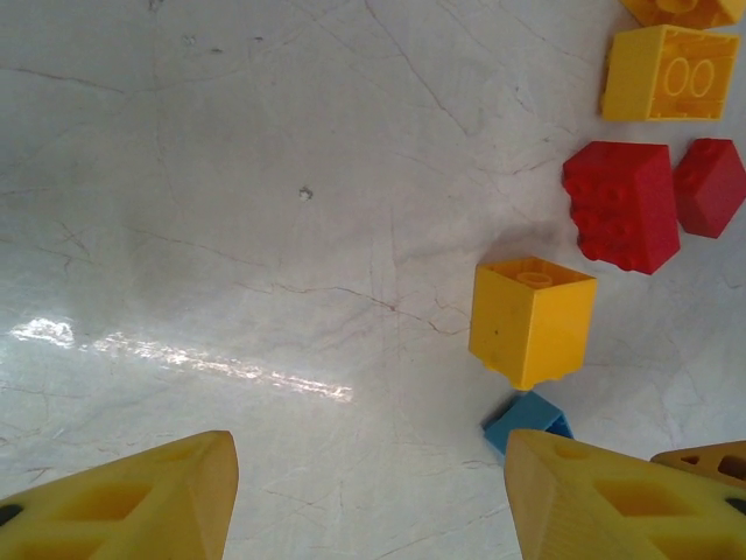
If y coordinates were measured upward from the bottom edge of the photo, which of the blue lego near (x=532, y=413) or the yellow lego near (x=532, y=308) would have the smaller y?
the blue lego
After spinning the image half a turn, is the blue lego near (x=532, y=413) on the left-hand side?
yes
